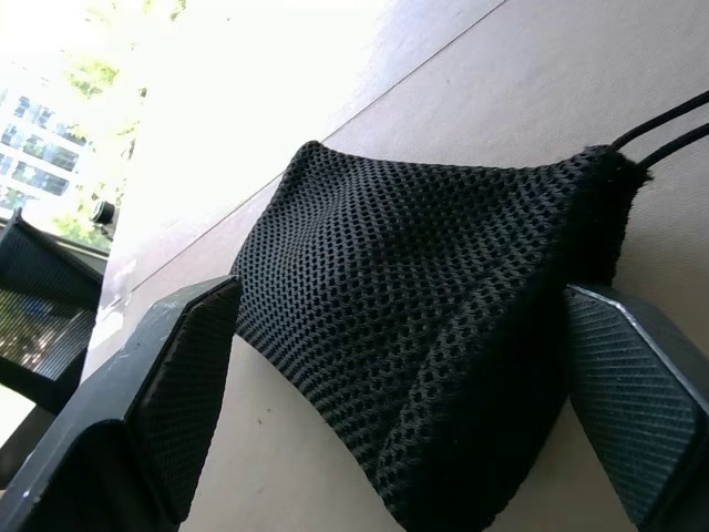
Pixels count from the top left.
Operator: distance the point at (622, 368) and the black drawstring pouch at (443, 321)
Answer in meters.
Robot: Around 0.035 meters.
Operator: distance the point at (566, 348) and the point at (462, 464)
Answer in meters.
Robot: Around 0.031 meters.
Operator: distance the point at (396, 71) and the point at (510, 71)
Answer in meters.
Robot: Around 0.064 meters.
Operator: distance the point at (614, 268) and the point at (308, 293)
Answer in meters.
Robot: Around 0.081 meters.
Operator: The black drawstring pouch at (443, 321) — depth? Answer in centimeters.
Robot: Around 9.5 centimeters.
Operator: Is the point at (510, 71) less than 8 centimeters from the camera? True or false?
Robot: False.
